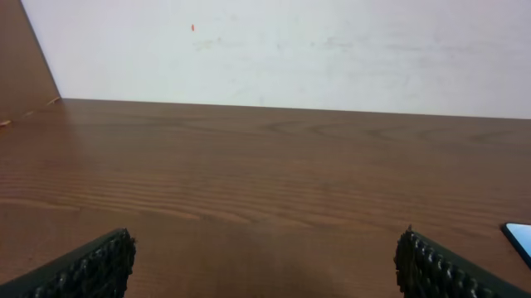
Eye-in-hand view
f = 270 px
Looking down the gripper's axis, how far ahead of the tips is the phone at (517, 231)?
Around 16.2 cm to go.
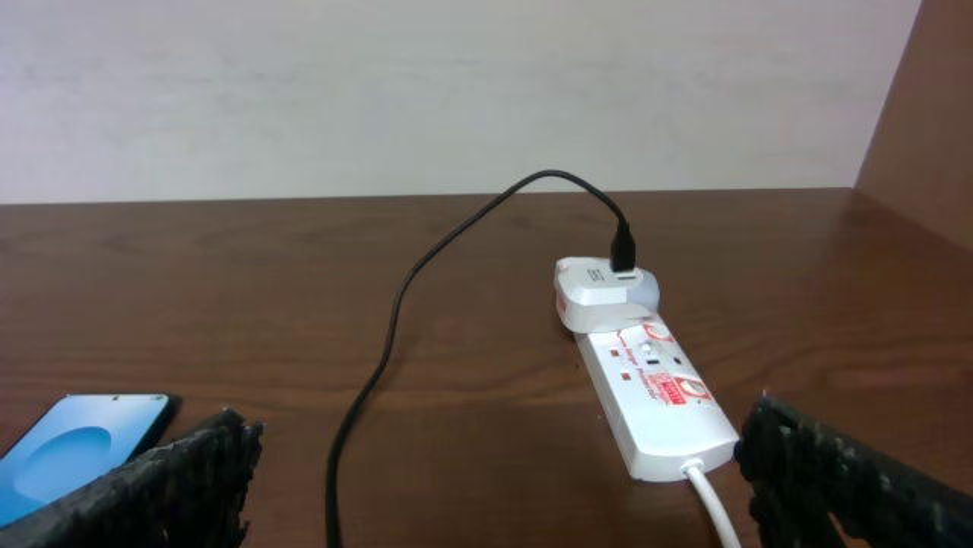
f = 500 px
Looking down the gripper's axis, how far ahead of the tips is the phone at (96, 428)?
Around 15.5 cm to go.
